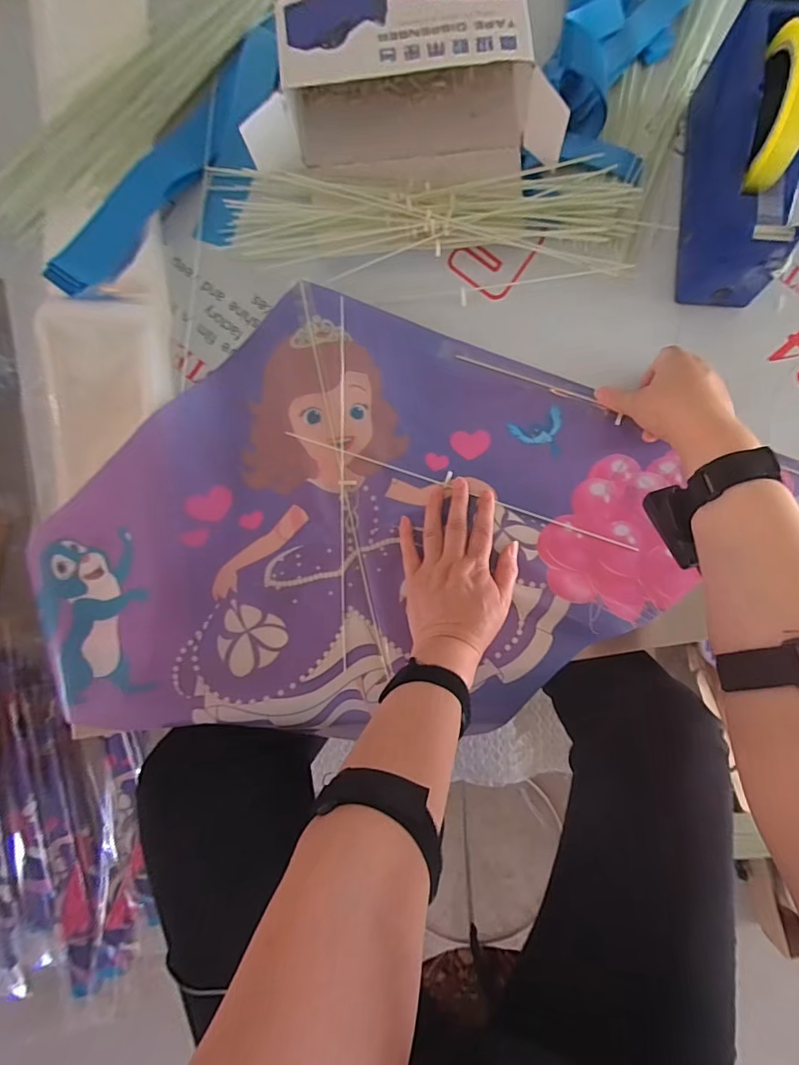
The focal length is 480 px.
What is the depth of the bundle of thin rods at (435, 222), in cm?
45.7
